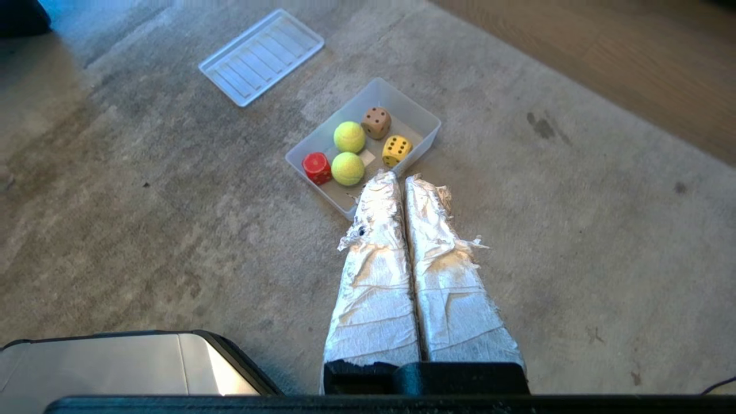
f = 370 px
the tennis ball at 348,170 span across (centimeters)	6.6
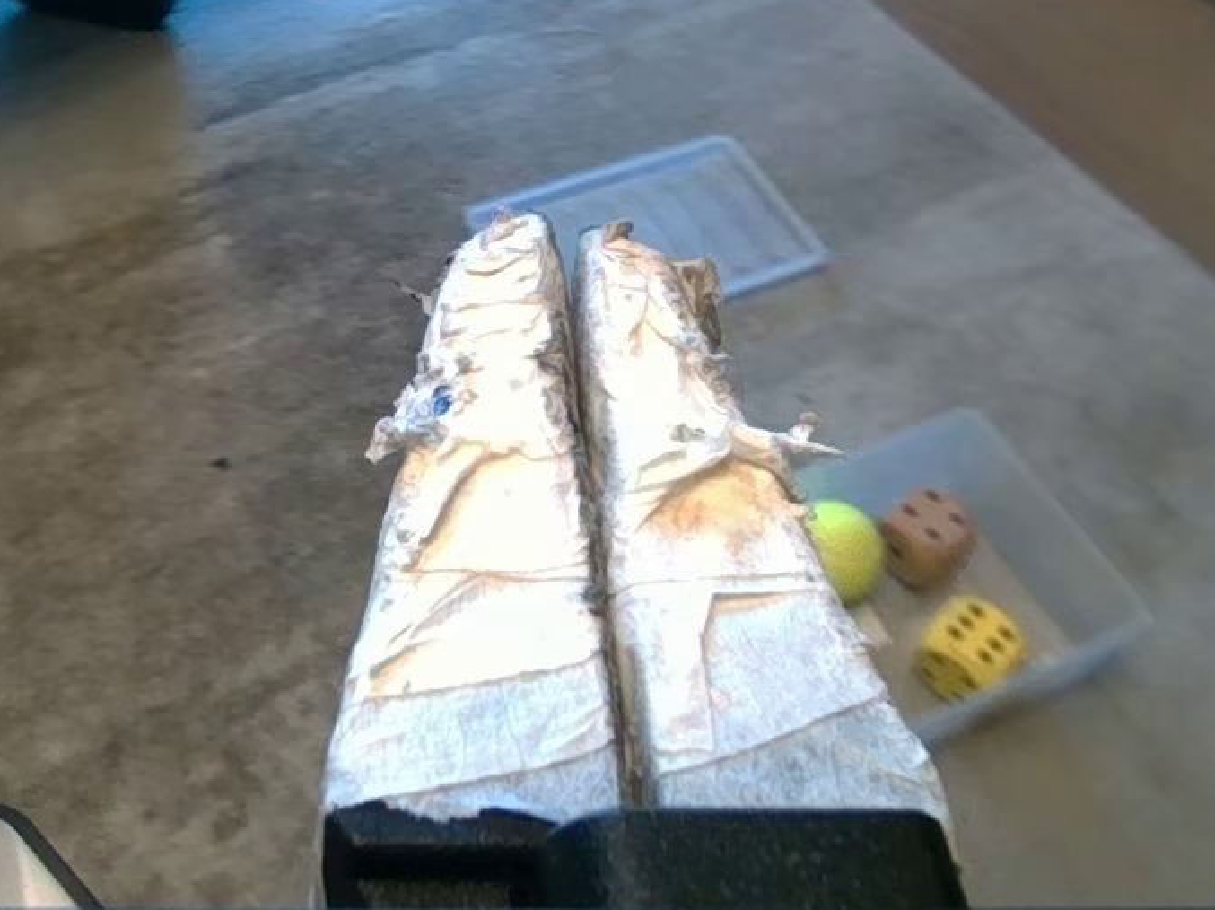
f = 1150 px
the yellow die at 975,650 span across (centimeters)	6.5
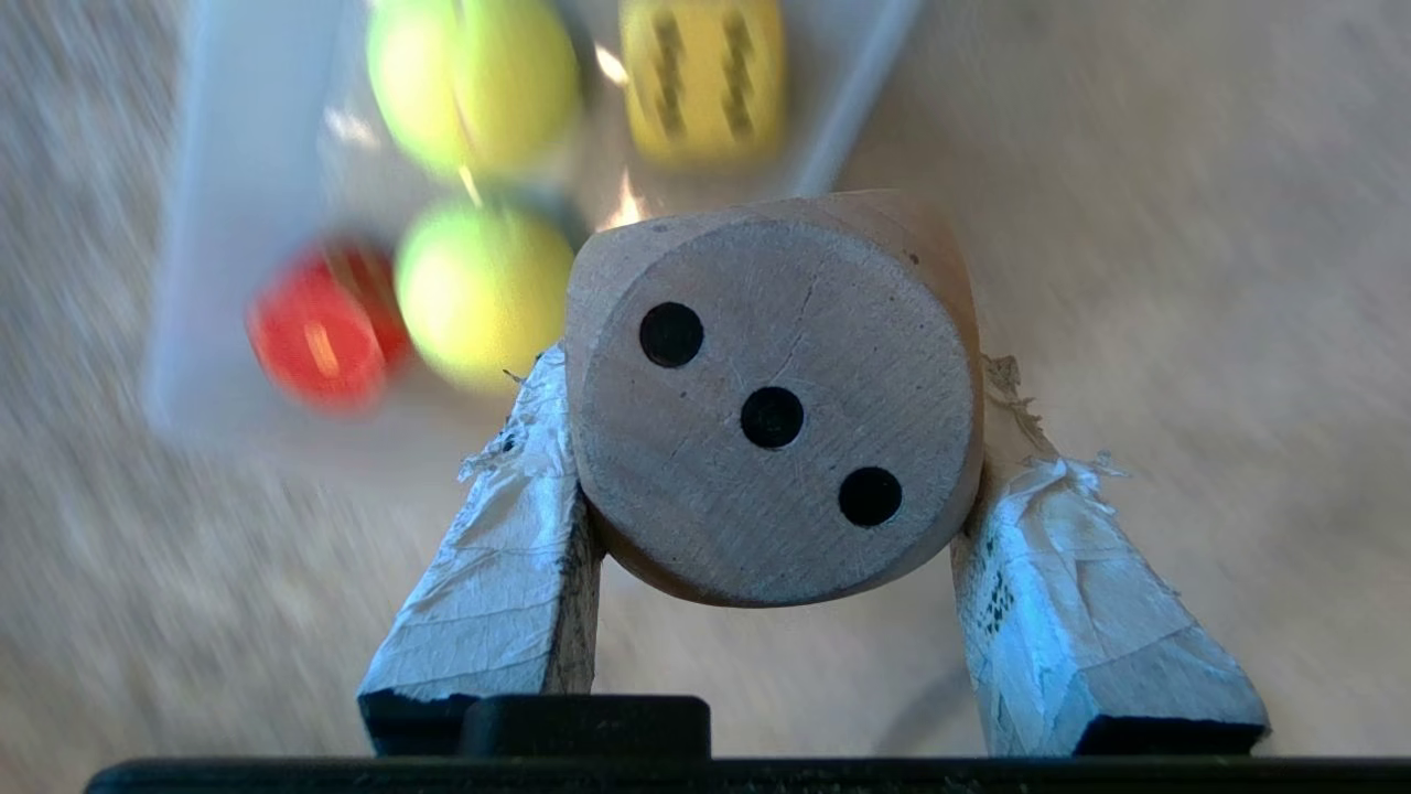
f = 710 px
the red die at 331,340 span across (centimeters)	5.4
